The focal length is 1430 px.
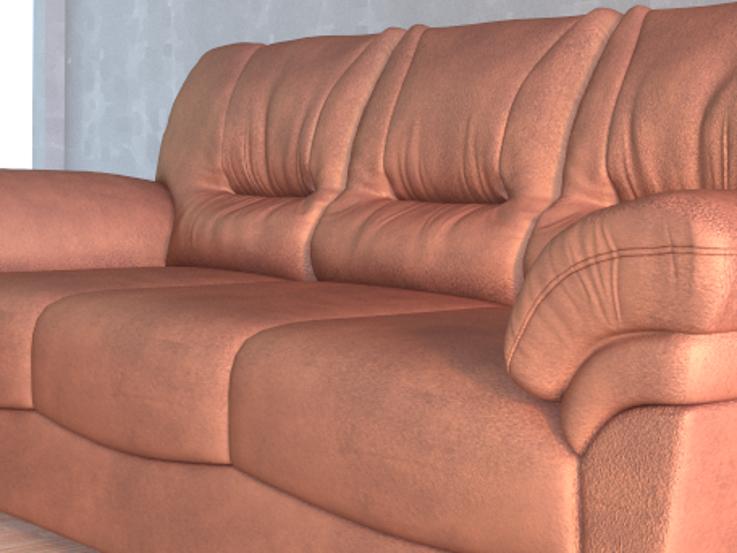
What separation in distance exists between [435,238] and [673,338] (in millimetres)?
1099

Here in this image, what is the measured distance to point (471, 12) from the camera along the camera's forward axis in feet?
13.2

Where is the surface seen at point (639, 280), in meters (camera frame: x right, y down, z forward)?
(0.28, 0.00, 1.46)

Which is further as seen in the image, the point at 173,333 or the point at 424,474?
the point at 173,333

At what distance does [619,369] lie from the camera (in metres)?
1.50

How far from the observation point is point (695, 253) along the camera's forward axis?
1413 mm

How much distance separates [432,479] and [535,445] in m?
0.16

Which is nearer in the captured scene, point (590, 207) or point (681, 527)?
point (681, 527)

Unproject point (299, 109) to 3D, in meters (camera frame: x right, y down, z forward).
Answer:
(-0.14, -0.35, 3.00)

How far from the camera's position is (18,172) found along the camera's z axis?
3148 millimetres

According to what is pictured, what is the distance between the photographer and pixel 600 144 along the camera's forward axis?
7.84ft

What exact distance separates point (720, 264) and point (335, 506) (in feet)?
2.14

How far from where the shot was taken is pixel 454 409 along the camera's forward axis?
1670mm

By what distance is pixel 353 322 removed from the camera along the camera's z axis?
2005 millimetres

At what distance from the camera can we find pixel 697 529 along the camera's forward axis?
149 cm

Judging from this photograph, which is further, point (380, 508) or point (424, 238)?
point (424, 238)

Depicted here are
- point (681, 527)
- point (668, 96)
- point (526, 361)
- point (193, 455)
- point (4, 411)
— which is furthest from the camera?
point (4, 411)

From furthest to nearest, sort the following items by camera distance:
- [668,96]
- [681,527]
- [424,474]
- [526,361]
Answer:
[668,96] > [424,474] > [526,361] > [681,527]

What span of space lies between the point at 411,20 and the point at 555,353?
2.78 meters

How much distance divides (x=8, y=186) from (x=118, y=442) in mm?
1030

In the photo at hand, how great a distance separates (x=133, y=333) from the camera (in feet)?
7.16

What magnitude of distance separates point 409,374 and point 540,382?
0.73 feet

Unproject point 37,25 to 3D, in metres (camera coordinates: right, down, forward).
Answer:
(-1.31, -1.00, 5.66)
